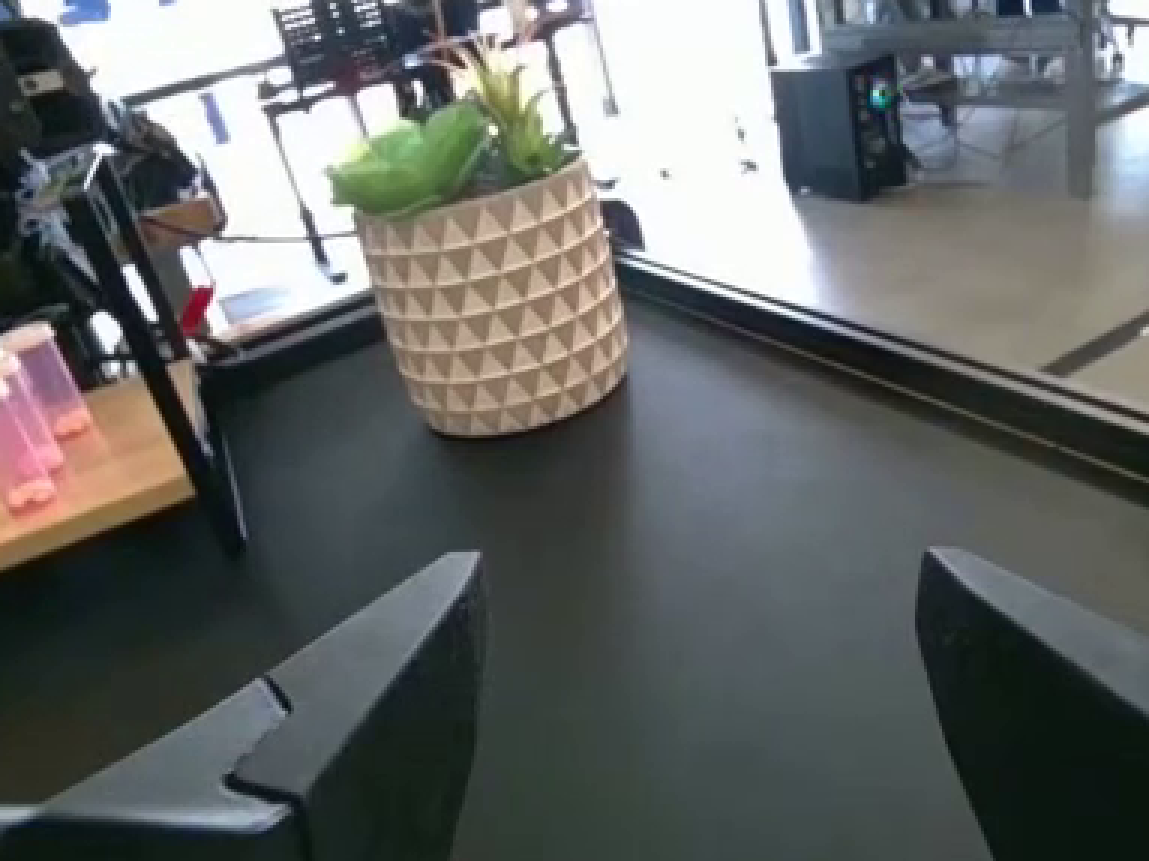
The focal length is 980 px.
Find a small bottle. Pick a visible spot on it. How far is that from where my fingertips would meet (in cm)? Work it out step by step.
Where the fingertips would meet: pixel (727, 606), depth ≈ 10.9 cm
Small bottle: pixel (28, 343), depth ≈ 49.6 cm
Forward = object depth - fingertip depth = 49.6 - 10.9 = 38.7 cm
Right of the fingertips ≈ -32.0 cm
Down from the fingertips ≈ -6.8 cm
Total distance = √(forward² + right² + down²) = √(38.7² + (-32.0)² + (-6.8)²) = 50.7 cm
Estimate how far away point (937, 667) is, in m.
0.100
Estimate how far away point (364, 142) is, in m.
0.503
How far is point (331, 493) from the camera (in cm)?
51.4
